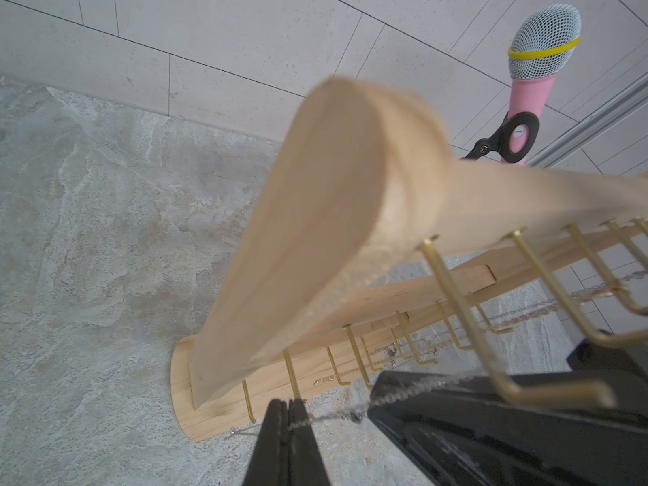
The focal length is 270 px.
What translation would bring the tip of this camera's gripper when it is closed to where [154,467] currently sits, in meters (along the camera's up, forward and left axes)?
(-0.117, 0.106, 0.126)

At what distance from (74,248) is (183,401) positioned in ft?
0.589

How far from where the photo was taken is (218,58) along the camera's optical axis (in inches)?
14.38

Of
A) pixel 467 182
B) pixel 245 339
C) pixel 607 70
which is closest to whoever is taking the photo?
pixel 467 182

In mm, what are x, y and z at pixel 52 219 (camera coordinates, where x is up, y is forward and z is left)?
(23, 243, 277)

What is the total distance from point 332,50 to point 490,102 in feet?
1.031

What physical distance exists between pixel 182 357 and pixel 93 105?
333mm

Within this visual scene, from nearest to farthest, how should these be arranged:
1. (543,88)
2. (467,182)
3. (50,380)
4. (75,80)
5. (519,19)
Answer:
1. (467,182)
2. (50,380)
3. (543,88)
4. (75,80)
5. (519,19)

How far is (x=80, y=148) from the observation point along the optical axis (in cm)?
29.2

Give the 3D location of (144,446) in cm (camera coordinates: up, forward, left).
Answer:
(-15.8, 20.1, 14.9)

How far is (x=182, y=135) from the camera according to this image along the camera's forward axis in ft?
1.225

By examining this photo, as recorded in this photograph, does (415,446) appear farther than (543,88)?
No

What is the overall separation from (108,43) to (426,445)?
481 millimetres

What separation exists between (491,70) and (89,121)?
1.954 ft

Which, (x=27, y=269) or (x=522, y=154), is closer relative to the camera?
(x=27, y=269)

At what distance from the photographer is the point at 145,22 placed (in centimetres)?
31.5

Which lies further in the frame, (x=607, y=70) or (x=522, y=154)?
(x=607, y=70)

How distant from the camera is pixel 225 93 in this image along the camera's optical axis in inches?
15.80

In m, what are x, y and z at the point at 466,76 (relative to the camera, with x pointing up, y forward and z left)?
(0.250, 0.482, -0.224)

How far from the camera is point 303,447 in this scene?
0.067 meters

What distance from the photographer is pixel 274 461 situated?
0.204ft

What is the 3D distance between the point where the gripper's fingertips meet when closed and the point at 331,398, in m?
0.232

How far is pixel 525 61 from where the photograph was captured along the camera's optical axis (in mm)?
294

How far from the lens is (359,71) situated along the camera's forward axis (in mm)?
432

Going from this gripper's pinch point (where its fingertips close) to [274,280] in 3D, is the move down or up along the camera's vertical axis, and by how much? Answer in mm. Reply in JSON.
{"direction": "up", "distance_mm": 46}

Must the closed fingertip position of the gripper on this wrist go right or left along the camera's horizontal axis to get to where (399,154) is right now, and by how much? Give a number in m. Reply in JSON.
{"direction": "right", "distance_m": 0.021}

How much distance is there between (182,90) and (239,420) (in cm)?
41.0
